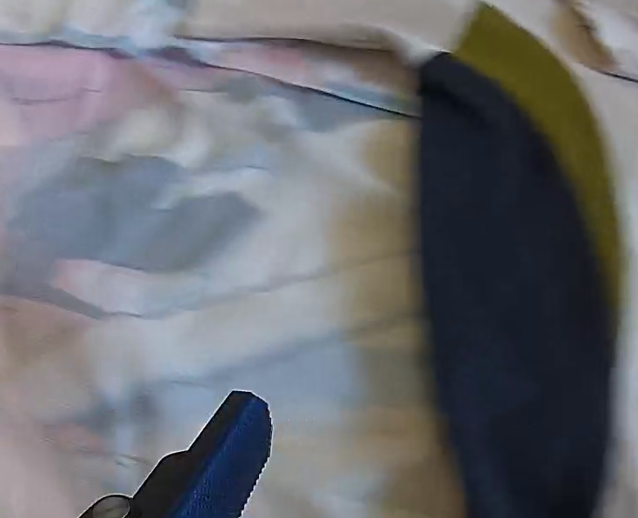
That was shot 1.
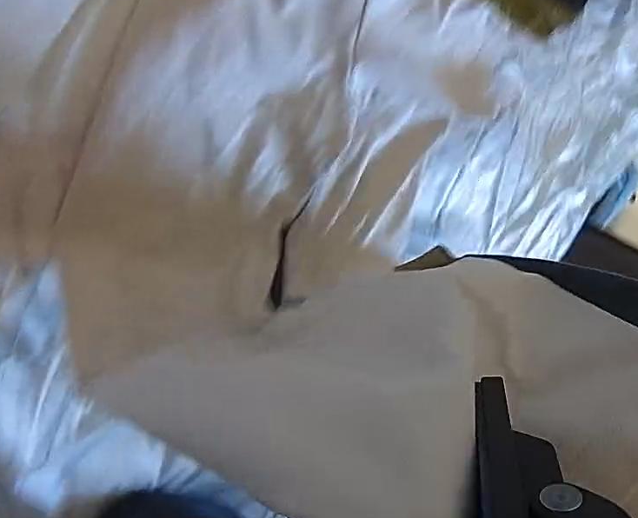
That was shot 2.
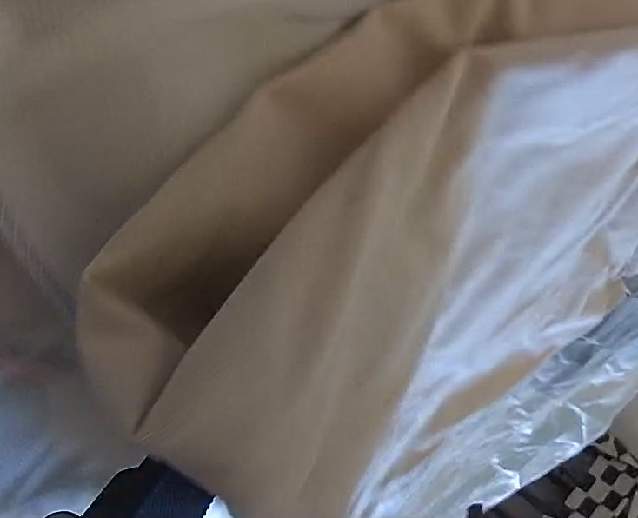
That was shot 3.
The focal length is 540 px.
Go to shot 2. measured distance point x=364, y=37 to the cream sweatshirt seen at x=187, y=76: 10.5 cm
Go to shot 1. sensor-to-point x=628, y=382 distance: 20.6 cm
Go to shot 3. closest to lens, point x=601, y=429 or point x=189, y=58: point x=189, y=58
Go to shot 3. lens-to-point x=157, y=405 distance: 9.5 cm
